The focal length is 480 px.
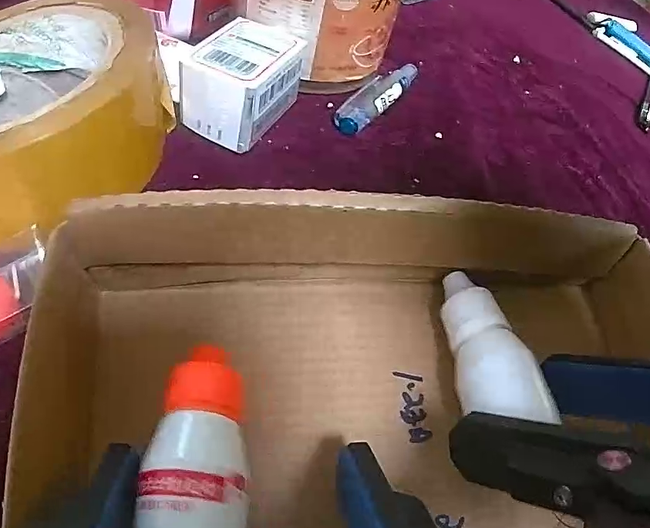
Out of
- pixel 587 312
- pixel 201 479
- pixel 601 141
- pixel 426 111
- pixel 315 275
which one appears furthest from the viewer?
pixel 601 141

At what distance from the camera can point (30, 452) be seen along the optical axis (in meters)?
0.086

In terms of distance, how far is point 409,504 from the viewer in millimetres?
86

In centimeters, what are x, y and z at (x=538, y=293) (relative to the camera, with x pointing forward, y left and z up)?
(17.4, -8.4, -0.9)

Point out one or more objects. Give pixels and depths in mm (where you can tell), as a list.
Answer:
- orange-capped bottle (193, 495): 90 mm
- small white carton (243, 82): 163 mm
- tape roll (31, 109)
- shallow cardboard box (416, 225): 140 mm

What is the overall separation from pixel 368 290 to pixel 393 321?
13mm

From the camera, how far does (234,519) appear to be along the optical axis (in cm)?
9.3

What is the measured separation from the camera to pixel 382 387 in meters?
0.140

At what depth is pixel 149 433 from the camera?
4.76 inches

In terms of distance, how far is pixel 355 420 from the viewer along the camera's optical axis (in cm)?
13.3

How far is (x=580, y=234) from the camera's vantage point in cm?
15.2

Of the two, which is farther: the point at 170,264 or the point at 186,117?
the point at 186,117

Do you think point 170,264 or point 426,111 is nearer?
point 170,264

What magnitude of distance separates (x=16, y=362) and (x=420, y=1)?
1.077 feet

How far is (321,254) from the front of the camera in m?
0.146

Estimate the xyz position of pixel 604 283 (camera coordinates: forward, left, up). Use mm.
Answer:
(175, -118, -4)

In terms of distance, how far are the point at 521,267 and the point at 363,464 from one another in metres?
0.098

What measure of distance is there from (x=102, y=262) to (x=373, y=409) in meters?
0.092
